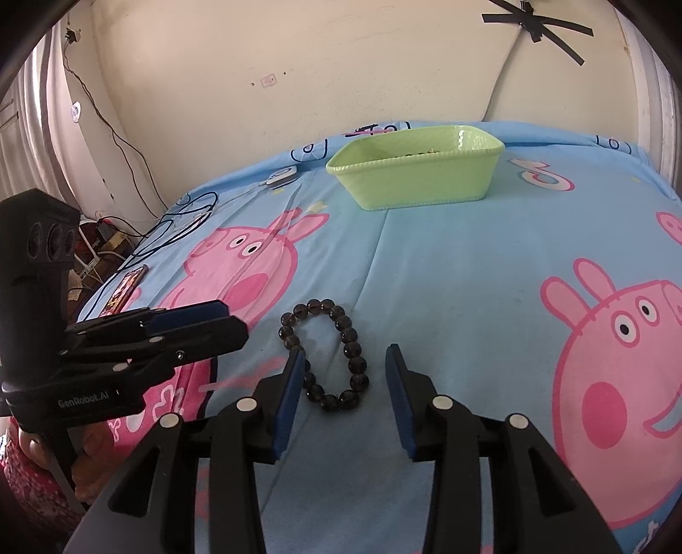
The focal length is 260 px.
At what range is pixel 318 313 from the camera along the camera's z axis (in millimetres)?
168

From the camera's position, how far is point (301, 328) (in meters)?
0.16

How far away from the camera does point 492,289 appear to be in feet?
0.46

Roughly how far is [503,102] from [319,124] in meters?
0.35

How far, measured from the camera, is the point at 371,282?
17.5 centimetres

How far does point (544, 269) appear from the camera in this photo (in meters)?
0.13

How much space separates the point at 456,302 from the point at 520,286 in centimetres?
4.4

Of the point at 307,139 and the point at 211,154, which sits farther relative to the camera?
the point at 211,154

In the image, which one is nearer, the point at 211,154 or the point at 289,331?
the point at 289,331

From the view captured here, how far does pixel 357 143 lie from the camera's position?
0.32 m

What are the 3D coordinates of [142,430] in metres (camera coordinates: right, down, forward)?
(-0.152, 0.106, 0.133)

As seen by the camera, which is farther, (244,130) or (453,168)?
(244,130)

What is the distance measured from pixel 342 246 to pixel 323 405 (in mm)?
138

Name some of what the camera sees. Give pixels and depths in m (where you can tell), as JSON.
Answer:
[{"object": "light green basket", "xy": [416, 175], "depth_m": 0.206}, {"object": "phone", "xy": [126, 288], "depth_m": 0.328}, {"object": "dark beaded bracelet", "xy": [330, 354]}]

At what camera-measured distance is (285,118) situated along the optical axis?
438mm

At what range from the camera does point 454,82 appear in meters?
0.30

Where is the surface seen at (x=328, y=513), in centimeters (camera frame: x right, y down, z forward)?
(-0.6, 9.4, 8.1)

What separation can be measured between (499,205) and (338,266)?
0.16m
